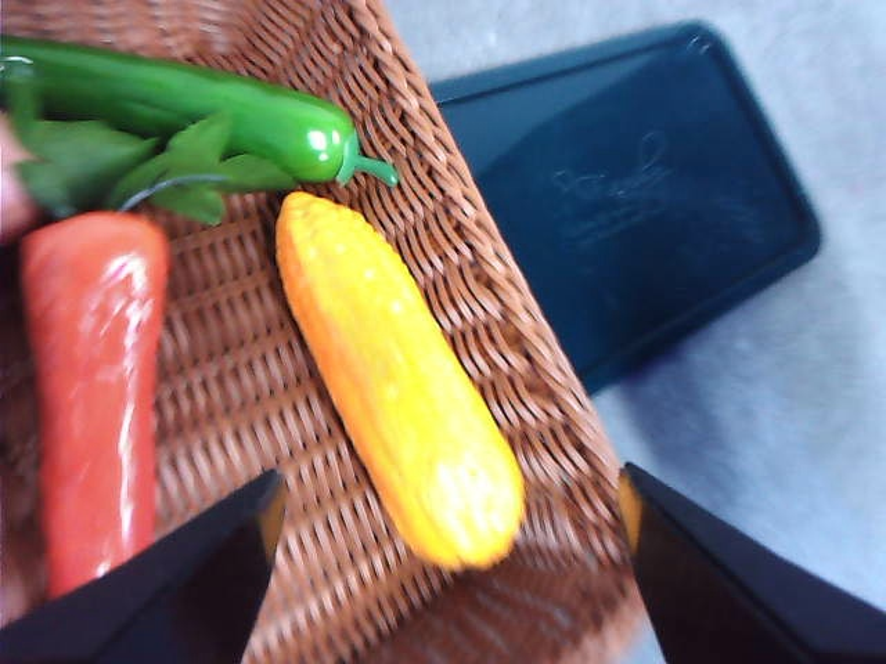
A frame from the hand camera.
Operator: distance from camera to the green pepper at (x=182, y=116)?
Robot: About 20.6 centimeters from the camera.
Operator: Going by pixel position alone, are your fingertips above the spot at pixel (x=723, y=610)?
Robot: Yes.
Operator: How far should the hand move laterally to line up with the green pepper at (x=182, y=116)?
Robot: Around 8.9 centimeters left.
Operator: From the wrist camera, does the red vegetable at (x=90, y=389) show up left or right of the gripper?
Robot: Confirmed: left.
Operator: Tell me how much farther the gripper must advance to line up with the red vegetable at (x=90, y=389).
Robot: 5.5 centimeters.
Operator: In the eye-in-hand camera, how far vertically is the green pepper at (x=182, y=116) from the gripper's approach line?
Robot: That's 6.5 centimeters up, gripper frame.
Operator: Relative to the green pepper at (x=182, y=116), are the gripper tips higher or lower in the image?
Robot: In the image, the gripper tips appear lower than the green pepper at (x=182, y=116).
